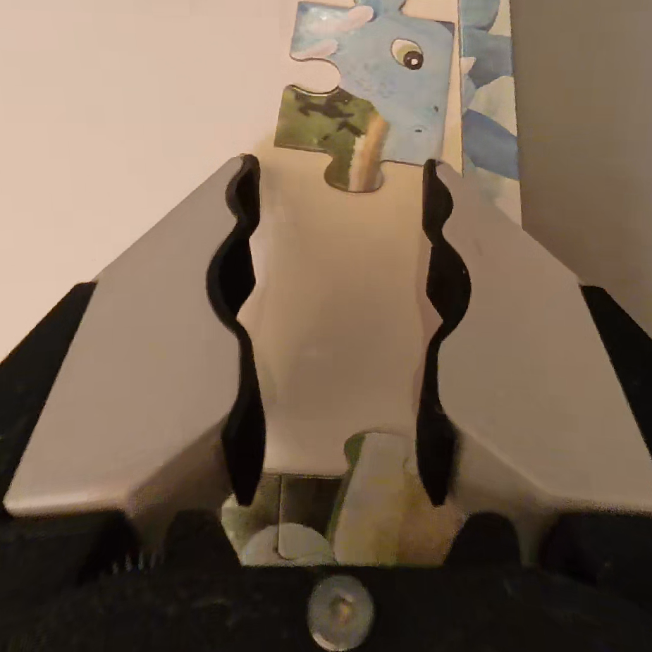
Out of pixel (336, 526) and pixel (580, 509), the one further from the camera is pixel (336, 526).
Measured in 3D, the distance from pixel (336, 526) to the puzzle tray at (41, 134) is 13 cm.
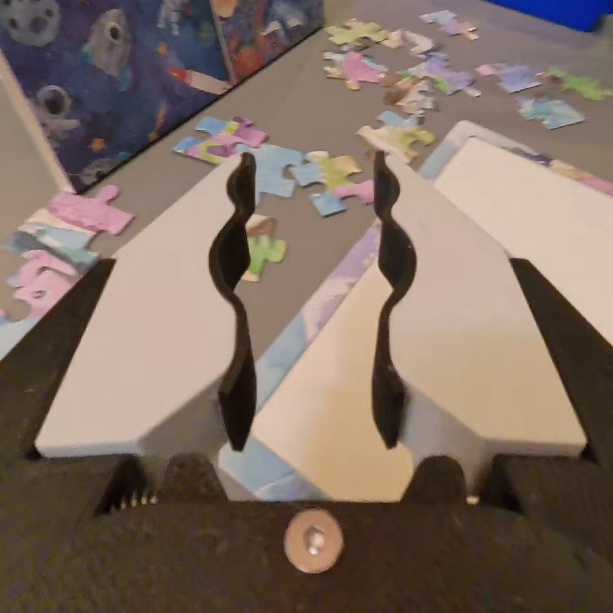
Out of pixel (152, 179) and pixel (476, 361), the one further from the camera is pixel (152, 179).
Measured in 3D, the distance from pixel (506, 187) to the white puzzle tray at (557, 246) is 5 cm.
